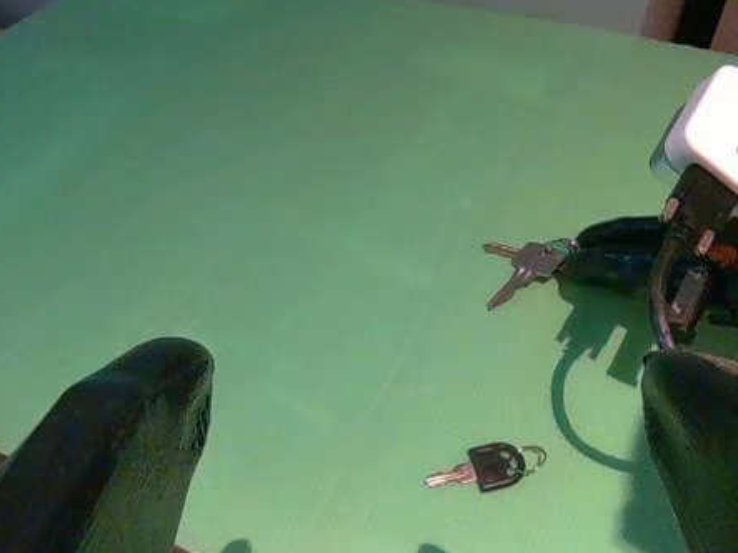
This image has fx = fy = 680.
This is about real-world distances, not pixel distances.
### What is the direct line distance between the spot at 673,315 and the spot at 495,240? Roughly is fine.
5 in

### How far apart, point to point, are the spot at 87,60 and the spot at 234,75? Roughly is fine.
5 in

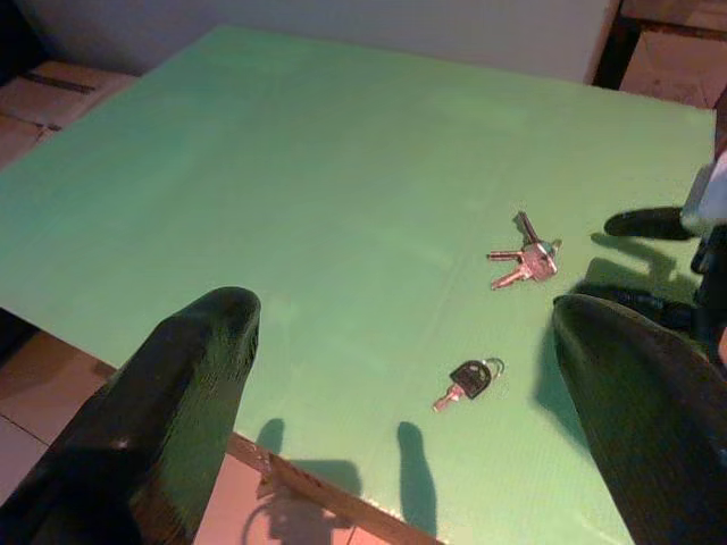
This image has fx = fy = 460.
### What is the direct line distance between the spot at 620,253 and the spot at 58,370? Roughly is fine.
37 in

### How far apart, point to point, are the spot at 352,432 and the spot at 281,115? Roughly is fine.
14 in

